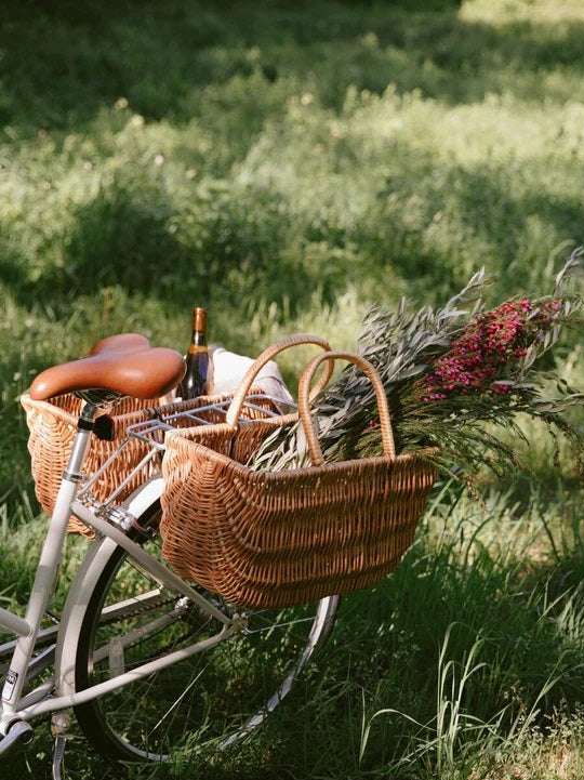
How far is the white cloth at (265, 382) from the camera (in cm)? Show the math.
Endpoints: (208, 378), (294, 401)
Real size ≈ 25.3 cm
Size in the image = √((294 − 208)² + (401 − 378)²) = 89 px
Focal length ≈ 960 px
Distance = focal length × real size ÷ size in the image = 960 × 25.3 ÷ 89 = 272.9 cm
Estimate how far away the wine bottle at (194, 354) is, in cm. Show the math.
Endpoints: (203, 307), (186, 400)
Real size ≈ 27.6 cm
Size in the image = √((203 − 186)² + (400 − 307)²) = 95 px
Distance = focal length × real size ÷ size in the image = 960 × 27.6 ÷ 95 = 278.9 cm
